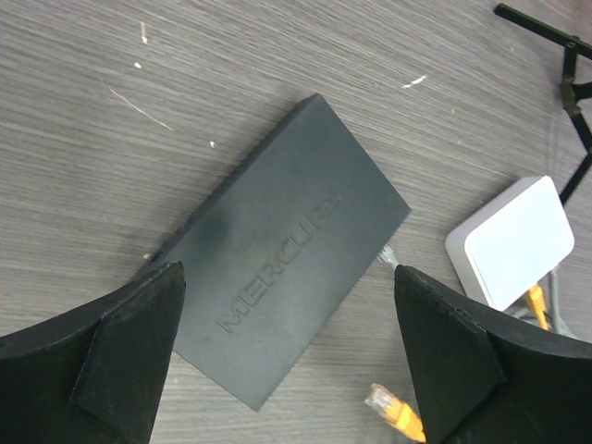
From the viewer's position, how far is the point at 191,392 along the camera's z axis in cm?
23.1

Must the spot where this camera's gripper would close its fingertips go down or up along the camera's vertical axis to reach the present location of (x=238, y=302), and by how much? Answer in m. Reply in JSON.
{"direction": "down", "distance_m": 0.024}

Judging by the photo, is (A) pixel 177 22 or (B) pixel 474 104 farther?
(B) pixel 474 104

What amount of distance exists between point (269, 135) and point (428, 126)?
0.438ft

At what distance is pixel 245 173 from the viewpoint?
0.702 feet

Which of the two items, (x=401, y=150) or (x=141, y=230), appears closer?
(x=141, y=230)

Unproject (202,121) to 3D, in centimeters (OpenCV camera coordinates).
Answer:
(-5.3, -5.7, 22.6)

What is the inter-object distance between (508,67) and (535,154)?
8.0 cm

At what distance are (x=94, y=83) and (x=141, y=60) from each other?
1.05 inches

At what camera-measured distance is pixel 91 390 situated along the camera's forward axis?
81 mm

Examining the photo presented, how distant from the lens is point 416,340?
4.75 inches

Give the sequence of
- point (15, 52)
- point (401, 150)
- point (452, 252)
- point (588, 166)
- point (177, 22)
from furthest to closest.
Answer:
point (588, 166) > point (452, 252) > point (401, 150) > point (177, 22) > point (15, 52)

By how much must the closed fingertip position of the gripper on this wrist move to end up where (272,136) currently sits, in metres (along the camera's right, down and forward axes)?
(-0.010, -0.067, 0.076)

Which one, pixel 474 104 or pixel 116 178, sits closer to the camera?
pixel 116 178

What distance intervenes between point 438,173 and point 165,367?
0.818 feet

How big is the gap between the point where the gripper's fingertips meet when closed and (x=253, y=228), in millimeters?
73

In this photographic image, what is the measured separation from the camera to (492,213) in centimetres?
30.6

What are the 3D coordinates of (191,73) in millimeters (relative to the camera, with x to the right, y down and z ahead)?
(-58, -83, 222)

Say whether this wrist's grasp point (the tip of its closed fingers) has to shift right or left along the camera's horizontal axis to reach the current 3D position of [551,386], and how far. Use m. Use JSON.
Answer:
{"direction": "right", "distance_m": 0.040}

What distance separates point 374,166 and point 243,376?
0.478ft

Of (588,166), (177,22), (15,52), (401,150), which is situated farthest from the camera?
(588,166)

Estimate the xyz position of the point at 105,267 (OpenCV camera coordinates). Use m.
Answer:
(-0.100, 0.024, 0.208)

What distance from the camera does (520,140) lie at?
0.345 m

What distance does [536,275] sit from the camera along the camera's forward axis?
31.9cm

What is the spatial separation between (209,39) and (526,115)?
0.279 meters

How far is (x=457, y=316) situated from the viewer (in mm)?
92

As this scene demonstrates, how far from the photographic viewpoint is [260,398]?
224 millimetres
